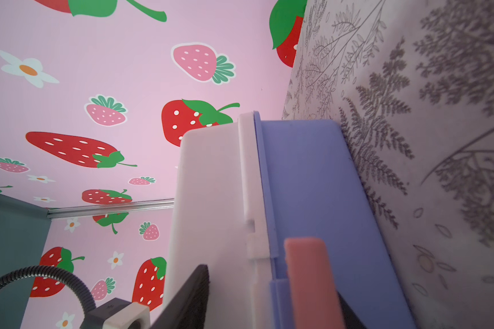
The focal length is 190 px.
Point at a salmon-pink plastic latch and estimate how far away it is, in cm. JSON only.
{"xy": [319, 320], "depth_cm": 5.4}
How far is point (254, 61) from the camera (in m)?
0.314
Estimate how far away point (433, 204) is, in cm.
8.4
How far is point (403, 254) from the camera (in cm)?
10.2
